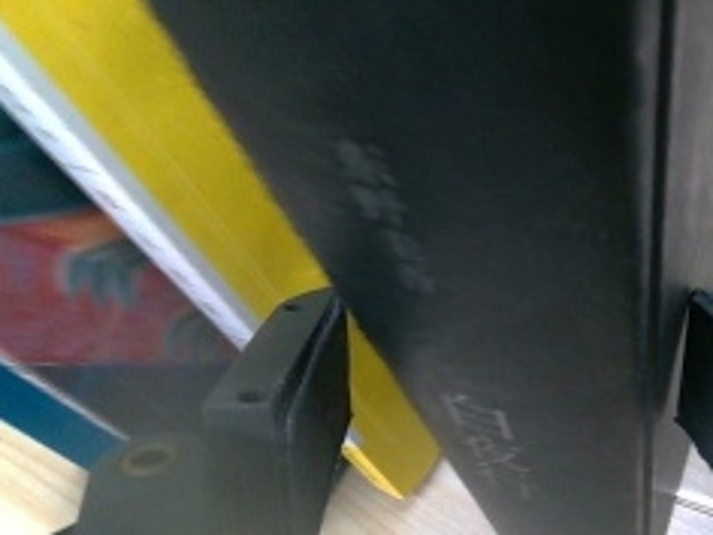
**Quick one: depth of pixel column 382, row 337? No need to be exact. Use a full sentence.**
Pixel column 382, row 337 appears at a camera distance of 77 millimeters.

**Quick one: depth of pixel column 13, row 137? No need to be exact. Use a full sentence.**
Pixel column 13, row 137 appears at a camera distance of 121 millimeters.

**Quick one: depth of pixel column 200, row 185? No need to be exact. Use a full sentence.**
Pixel column 200, row 185 appears at a camera distance of 125 millimeters.

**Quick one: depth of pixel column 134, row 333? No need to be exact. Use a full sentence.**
Pixel column 134, row 333 appears at a camera distance of 150 millimeters.

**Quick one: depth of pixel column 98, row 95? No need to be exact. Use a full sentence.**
Pixel column 98, row 95 appears at a camera distance of 108 millimeters.

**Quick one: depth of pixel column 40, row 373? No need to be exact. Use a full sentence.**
Pixel column 40, row 373 appears at a camera distance of 138 millimeters.

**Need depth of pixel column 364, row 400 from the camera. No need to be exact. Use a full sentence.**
In camera coordinates, pixel column 364, row 400 has a depth of 172 millimeters.

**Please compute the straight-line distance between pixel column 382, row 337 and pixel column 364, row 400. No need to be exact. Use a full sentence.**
The direct distance between pixel column 382, row 337 and pixel column 364, row 400 works out to 99 millimeters.

